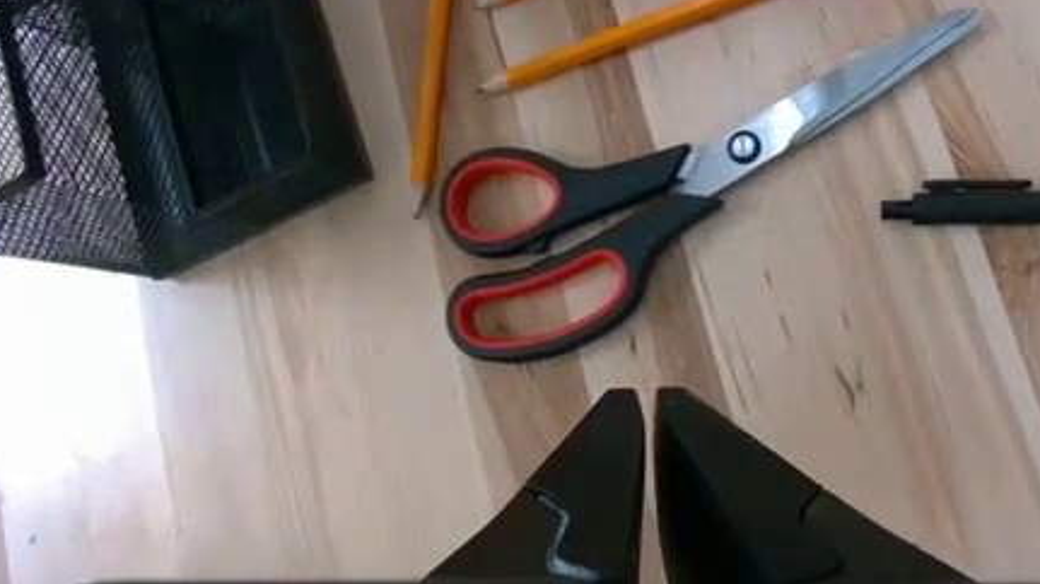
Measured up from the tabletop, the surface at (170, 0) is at 2.3cm.
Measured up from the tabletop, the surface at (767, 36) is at 0.0cm.
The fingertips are 14.4cm off the tabletop.
